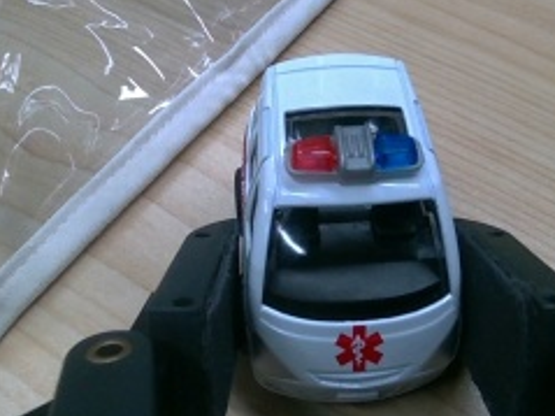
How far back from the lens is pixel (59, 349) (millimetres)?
Roughly 109 mm
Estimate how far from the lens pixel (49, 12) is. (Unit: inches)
Roughly 6.8 in
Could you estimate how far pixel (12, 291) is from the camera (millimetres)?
Roughly 112 mm
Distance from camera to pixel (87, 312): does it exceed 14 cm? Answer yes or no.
No
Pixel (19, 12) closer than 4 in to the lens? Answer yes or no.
No
